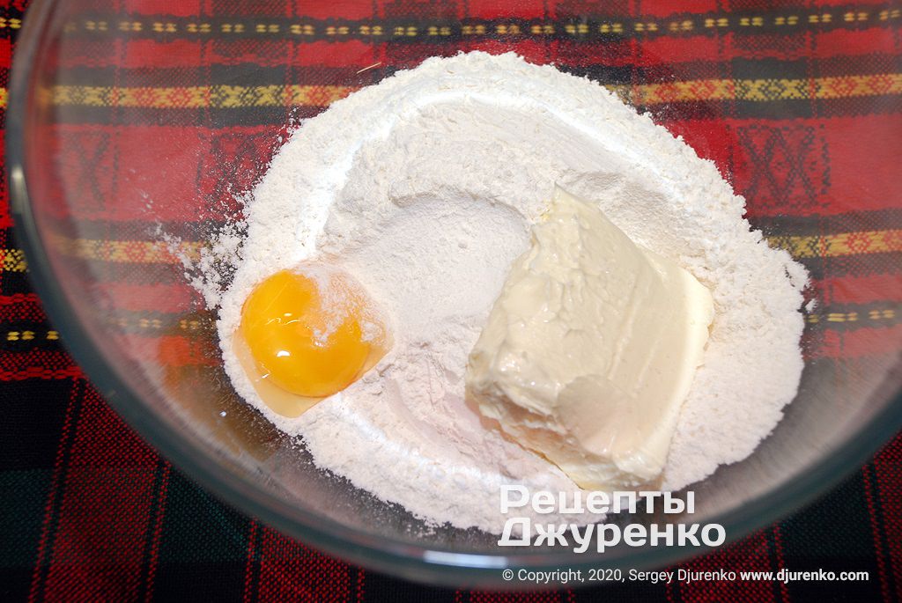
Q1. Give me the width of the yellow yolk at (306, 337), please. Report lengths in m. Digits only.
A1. 0.040

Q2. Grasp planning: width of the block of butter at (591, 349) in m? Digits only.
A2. 0.065

